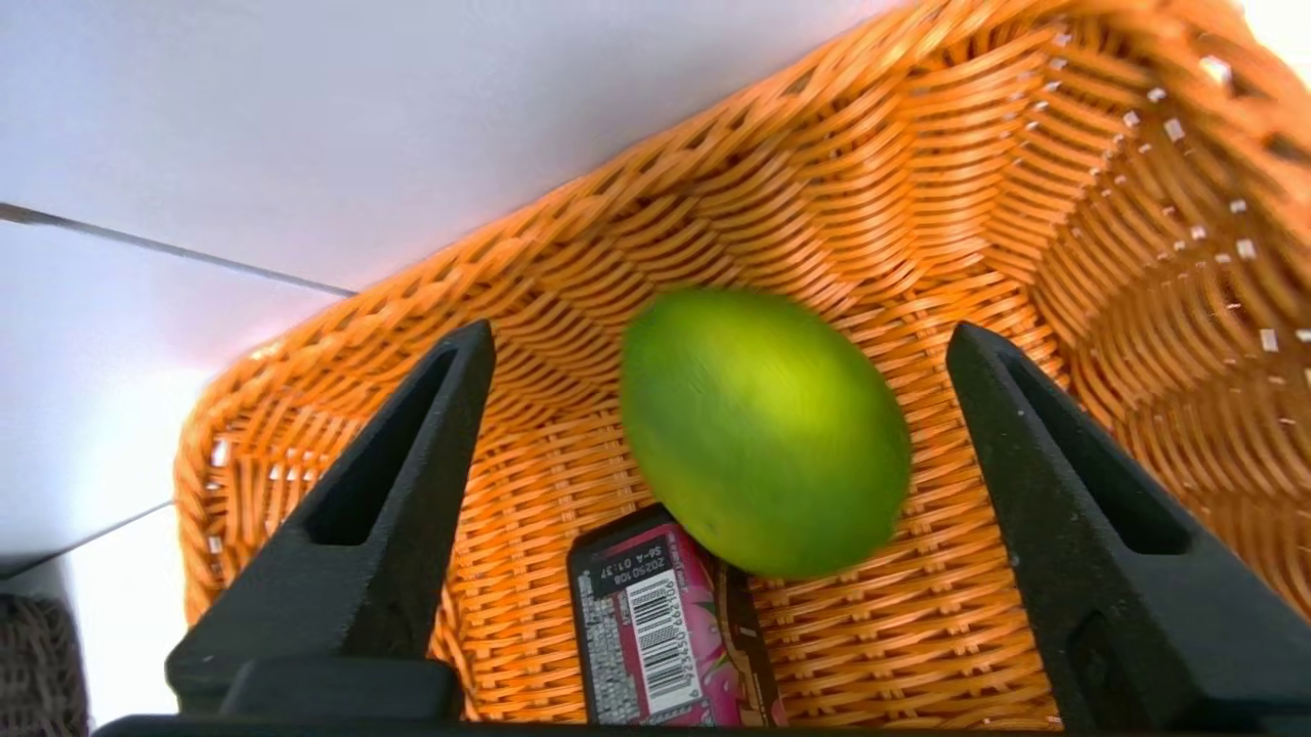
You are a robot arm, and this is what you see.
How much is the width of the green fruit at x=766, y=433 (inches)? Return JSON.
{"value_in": 3.3}
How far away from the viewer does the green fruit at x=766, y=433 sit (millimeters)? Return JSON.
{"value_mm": 154}
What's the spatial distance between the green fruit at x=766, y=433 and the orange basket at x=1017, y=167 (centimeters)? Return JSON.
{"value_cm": 9.3}
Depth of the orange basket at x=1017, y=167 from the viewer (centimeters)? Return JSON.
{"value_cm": 16.5}
